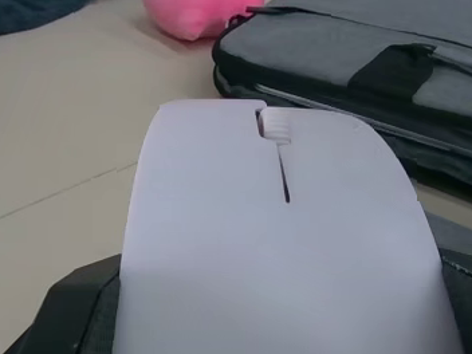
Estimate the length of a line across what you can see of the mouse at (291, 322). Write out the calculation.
True size ≈ 4.9 cm
Endpoints: (117, 322), (453, 322)
Size in pixels = 453 - 117 = 336 px
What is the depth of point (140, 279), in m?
0.08
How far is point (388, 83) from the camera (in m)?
0.32
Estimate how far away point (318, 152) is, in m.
0.10
